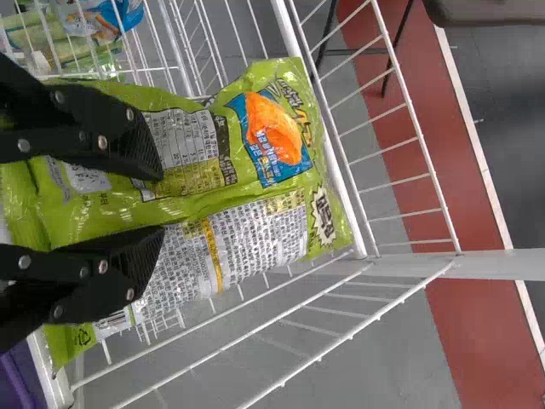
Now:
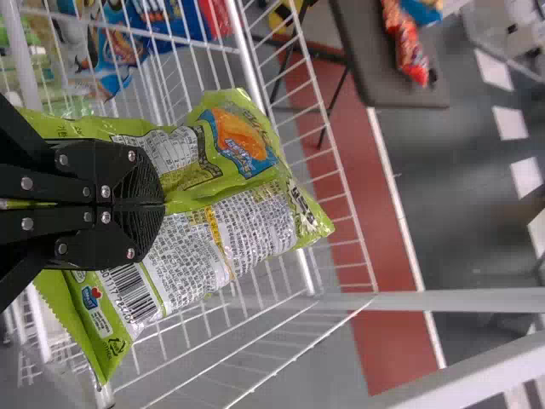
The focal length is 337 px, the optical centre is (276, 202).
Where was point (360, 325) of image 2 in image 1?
[437, 290]
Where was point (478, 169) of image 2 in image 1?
out of view
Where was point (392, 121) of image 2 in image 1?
[472, 57]
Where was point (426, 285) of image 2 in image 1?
[515, 246]
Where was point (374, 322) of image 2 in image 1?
[453, 287]
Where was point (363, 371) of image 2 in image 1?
[440, 338]
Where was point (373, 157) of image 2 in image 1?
[449, 101]
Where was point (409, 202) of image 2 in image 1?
[494, 151]
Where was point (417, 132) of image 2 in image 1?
[505, 68]
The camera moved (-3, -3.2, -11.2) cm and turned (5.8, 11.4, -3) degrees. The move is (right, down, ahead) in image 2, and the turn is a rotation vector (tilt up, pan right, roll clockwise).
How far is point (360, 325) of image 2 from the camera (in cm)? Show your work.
Match in image 1: (437, 290)
Lens distortion: small
With the camera's turn undone = (437, 290) rotated by (-5.8, -11.4, 3) degrees = (359, 326)
Parallax in x = 359 - 360 = -1 px, too small to triangulate
Depth by eye ~ 200.1 cm
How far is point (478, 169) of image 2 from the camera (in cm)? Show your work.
Match in image 1: out of view, so can't triangulate
Depth by eye ~ 388.0 cm
